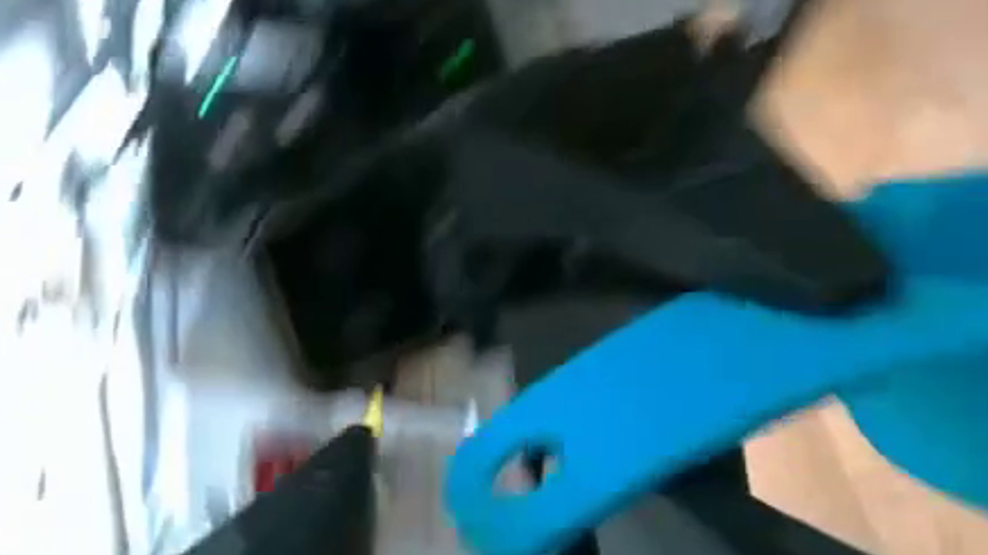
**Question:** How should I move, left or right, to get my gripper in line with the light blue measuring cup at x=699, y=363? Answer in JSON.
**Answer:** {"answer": "right"}

